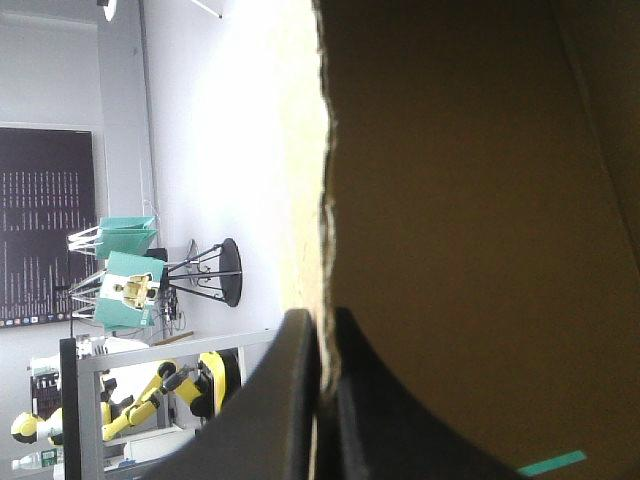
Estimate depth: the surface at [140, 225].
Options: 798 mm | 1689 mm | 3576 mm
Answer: 3576 mm
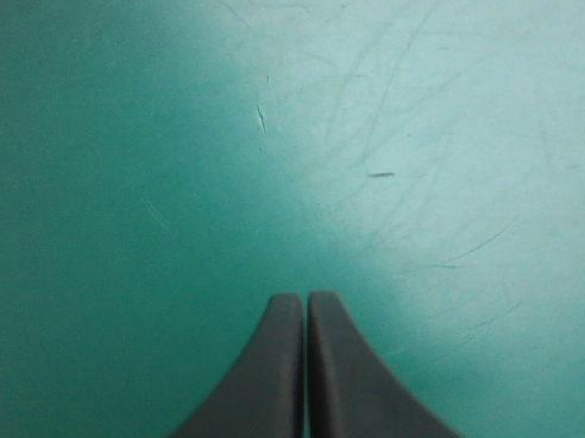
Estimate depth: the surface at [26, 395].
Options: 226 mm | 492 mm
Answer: 226 mm
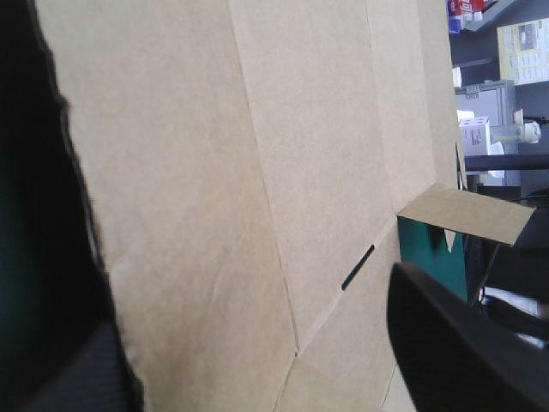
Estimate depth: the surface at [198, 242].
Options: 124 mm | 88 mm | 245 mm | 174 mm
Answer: 124 mm
